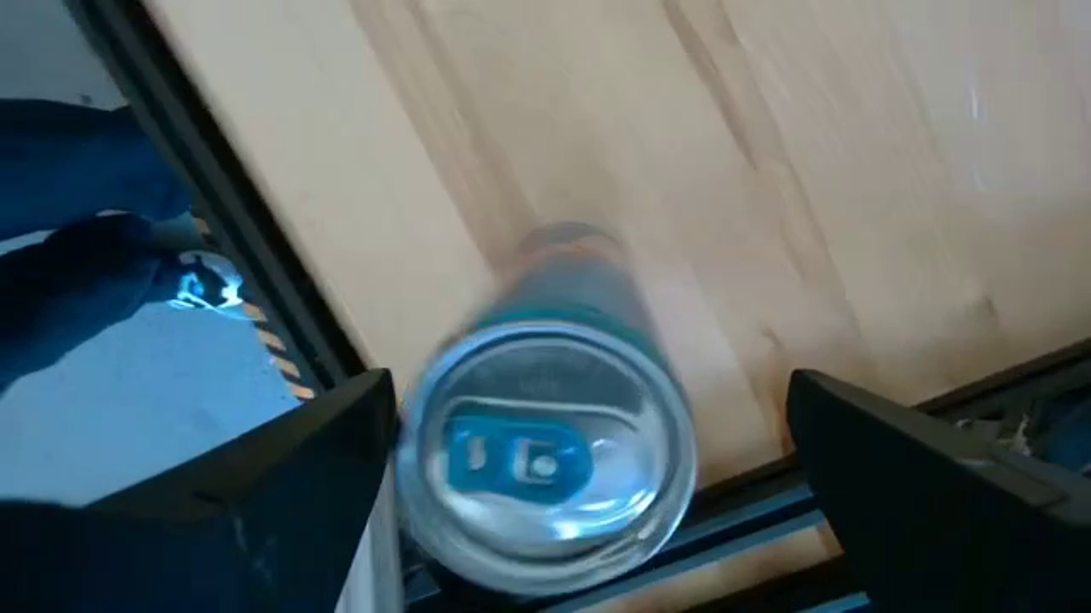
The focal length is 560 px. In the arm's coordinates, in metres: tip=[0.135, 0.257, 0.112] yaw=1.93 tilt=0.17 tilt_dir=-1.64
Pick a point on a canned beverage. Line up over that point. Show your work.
Canned beverage: at (548, 450)
Where the gripper would land: (598, 400)
Error right in the image ≈ -0.007 m
Error up in the image ≈ -0.001 m
Image right, in the arm's axes = (cos(yaw), sin(yaw)) = (cos(1.93), sin(1.93)) = (-0.352, 0.936)
Image up, in the arm's axes = (-sin(yaw), cos(yaw)) = (-0.936, -0.352)
Move = error right * image right + error up * image up = -0.007 * (-0.352, 0.936) + (-0.001) * (-0.936, -0.352) = (0.003, -0.006) m
New position = tip + move = (0.135, 0.257) + (0.003, -0.006) = (0.138, 0.251) m
Length of the move = sqrt(0.003^2 + (-0.006)^2) = 0.007 m
Lined up to begin with (within 0.02 m)? 0.007 < 0.02, so yes
